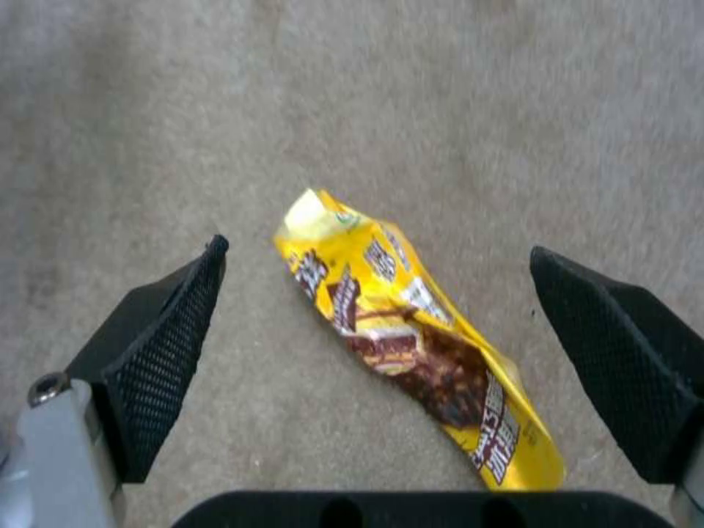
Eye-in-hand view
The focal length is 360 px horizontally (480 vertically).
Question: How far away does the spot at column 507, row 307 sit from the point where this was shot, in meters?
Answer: It's roughly 0.231m from the lens.

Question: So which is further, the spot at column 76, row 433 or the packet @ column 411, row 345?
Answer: I think the packet @ column 411, row 345.

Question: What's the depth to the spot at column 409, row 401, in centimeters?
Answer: I'd say 23.3cm.

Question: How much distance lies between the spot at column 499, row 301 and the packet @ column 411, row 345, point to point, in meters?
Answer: My estimate is 0.061m.

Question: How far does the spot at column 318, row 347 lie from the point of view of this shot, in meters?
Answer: 0.247m or so.

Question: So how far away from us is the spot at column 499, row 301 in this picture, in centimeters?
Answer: Its depth is about 23.2cm.

